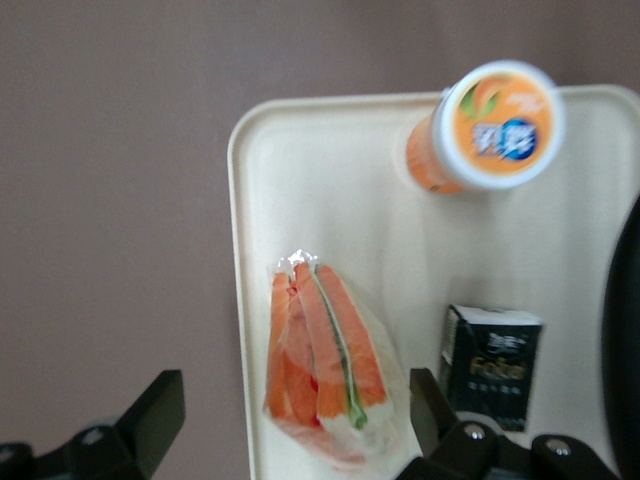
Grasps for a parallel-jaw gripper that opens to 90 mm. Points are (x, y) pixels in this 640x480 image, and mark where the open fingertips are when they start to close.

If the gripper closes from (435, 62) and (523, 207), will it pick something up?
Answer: Yes

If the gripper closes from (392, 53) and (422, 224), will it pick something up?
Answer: No

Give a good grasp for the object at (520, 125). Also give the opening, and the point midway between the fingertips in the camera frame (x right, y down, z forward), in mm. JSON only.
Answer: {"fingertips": [[443, 70], [503, 206]], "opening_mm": 76, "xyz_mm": [76, -52, 196]}

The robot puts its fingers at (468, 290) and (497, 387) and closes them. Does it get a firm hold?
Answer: No

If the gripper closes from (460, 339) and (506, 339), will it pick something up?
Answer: No

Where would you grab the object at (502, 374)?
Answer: [[473, 417], [482, 296]]

